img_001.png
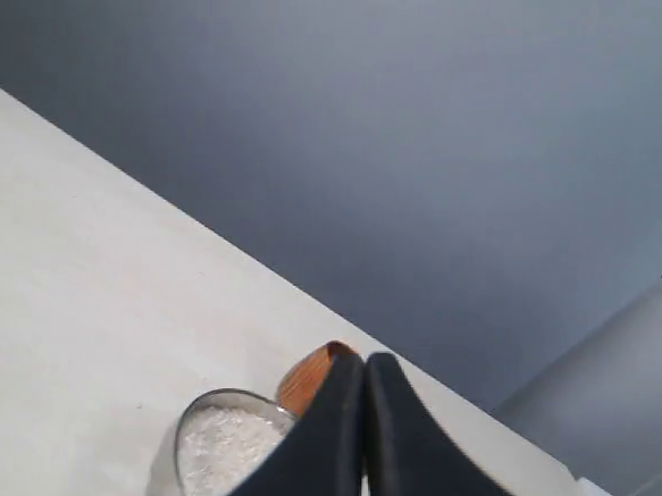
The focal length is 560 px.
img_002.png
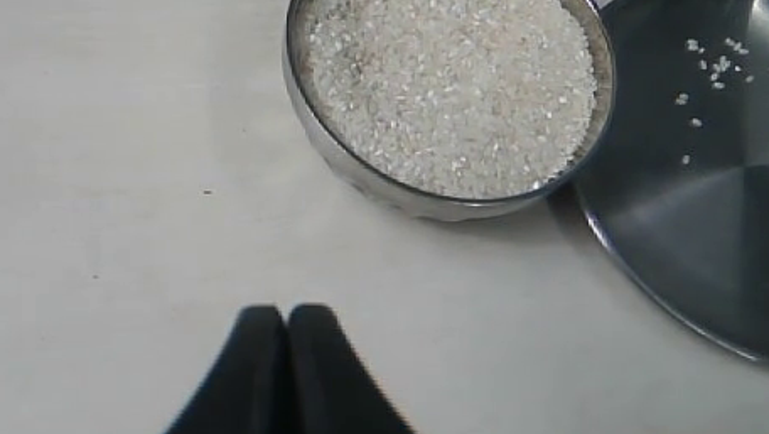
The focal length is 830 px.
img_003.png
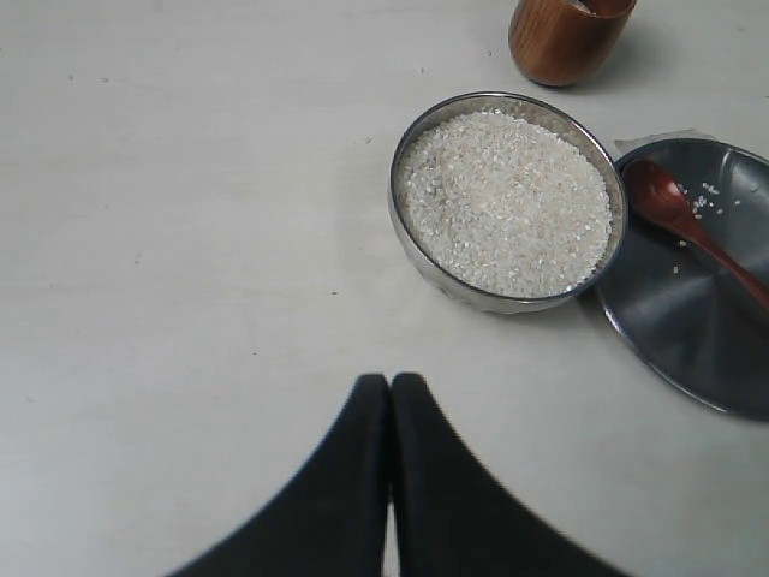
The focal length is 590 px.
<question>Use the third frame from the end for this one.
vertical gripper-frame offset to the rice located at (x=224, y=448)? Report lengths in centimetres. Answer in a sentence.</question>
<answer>Shift 18.0 cm down to line up.</answer>
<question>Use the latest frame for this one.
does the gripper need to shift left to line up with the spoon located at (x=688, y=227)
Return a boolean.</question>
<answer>False</answer>
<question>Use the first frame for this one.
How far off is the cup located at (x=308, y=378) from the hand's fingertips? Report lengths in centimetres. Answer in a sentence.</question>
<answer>That's about 38.5 cm.</answer>
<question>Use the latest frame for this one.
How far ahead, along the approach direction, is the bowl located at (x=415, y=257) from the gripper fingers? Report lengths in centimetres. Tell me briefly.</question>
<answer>20.7 cm from the fingertips.</answer>
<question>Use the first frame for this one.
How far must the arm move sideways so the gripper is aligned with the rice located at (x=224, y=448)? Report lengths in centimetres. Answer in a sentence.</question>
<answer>I'd say 8.8 cm to the left.</answer>
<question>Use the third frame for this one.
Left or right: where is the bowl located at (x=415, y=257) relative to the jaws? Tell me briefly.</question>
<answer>Right, that's it.</answer>
